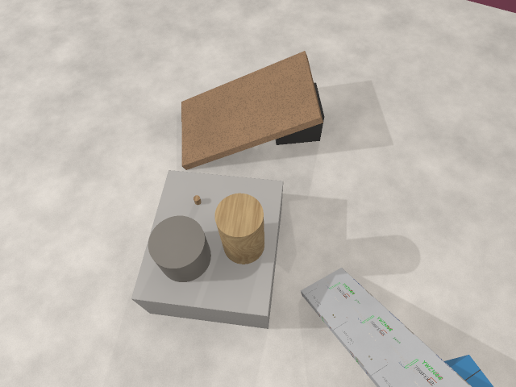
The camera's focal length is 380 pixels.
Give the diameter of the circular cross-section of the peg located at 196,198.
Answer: 0.7 cm.
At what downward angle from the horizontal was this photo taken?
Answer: 60°.
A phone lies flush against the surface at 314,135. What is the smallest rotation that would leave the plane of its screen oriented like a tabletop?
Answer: 90°.
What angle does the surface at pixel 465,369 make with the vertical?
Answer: 90°.
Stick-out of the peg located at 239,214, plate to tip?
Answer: 6.4 cm.
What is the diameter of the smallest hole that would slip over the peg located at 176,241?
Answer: 4.8 cm.
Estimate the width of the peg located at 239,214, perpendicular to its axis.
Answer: 3.9 cm.
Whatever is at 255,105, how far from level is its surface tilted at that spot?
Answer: 22°.
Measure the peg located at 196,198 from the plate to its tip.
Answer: 0.8 cm.
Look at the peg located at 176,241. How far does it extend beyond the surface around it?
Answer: 3.9 cm.
